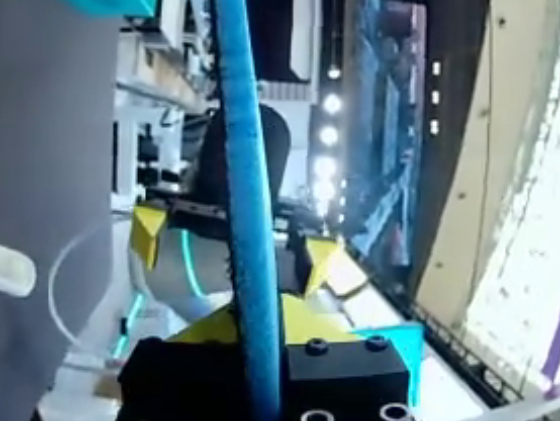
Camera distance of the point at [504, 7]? roughly 5.20 m
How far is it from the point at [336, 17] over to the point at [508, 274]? roughly 4.81 m
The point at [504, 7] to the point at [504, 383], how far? roughly 5.25 m
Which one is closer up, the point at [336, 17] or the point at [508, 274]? the point at [508, 274]
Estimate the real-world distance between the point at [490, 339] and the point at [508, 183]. roughly 2.25 m
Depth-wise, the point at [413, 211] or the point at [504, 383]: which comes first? the point at [504, 383]
